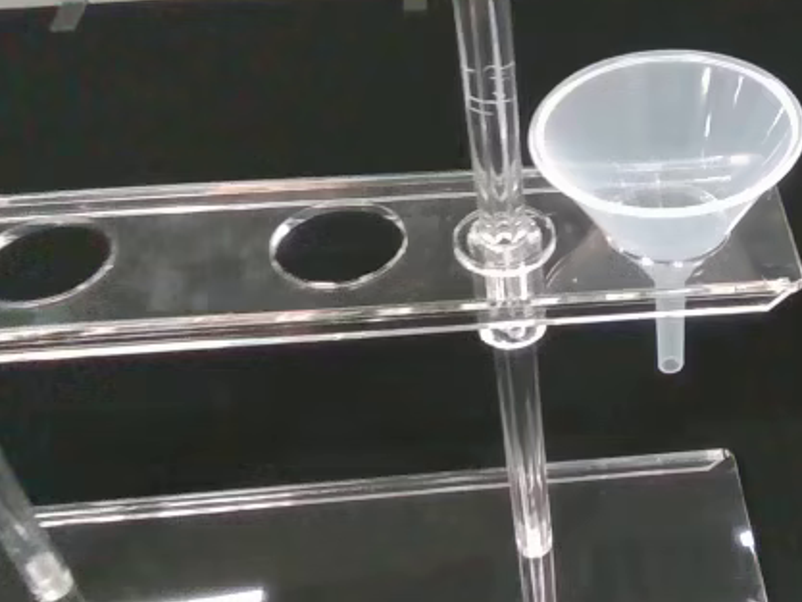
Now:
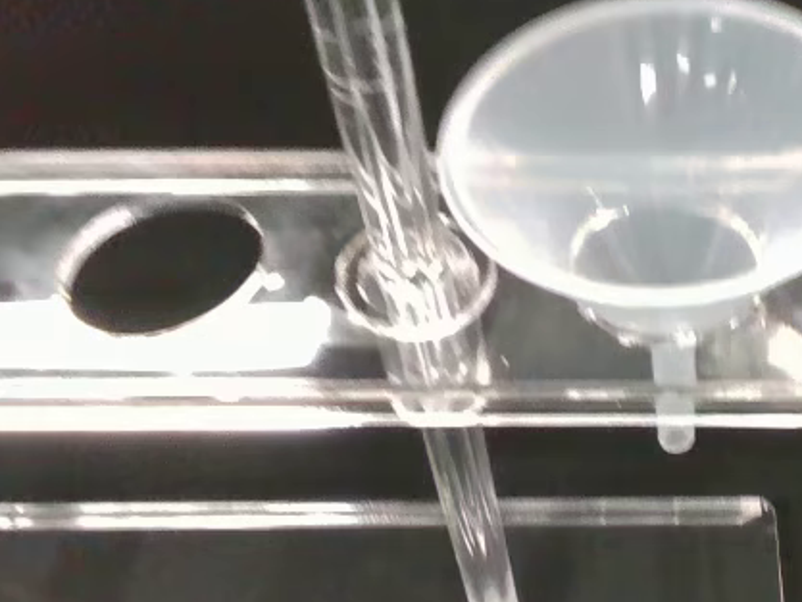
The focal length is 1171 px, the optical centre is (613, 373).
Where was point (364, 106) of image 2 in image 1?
[486, 119]
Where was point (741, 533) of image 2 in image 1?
[710, 475]
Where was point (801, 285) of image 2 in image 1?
[753, 232]
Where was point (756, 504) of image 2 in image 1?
[719, 453]
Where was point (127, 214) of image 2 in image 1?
[297, 219]
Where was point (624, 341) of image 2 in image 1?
[637, 264]
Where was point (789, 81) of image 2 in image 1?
[735, 105]
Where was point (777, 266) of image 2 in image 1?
[744, 197]
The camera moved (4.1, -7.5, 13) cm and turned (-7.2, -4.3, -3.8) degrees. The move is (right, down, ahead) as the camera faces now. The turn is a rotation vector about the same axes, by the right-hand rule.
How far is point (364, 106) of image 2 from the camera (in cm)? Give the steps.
Same point in image 1: (486, 119)
Lens distortion: small
Corrected for the turn = (486, 119) rotated by (7.2, 4.3, 3.8) degrees = (594, -44)
Disparity in x = 594 - 364 = 230 px
Pixels from centre = 594 - 613 = -19 px
Depth = (focal length * move right - pixels from centre * move ahead) / disparity = (1171 * 4.1 - (-19) * 13) / 230 = (4801.1 - (-247)) / 230 = 5048.1 / 230 = 21.9 cm
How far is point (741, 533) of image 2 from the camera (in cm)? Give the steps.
Same point in image 1: (710, 475)
Lens distortion: small
Corrected for the turn = (710, 475) rotated by (7.2, 4.3, 3.8) degrees = (797, 337)
Disparity in y = 337 - 533 = -196 px
Pixels from centre = 337 - 373 = -36 px
Depth = (focal length * move down - pixels from centre * move ahead) / disparity = (1171 * (-7.5) - (-36) * 13) / (-196) = (-8782.5 - (-468)) / (-196) = -8314.5 / (-196) = 42.4 cm
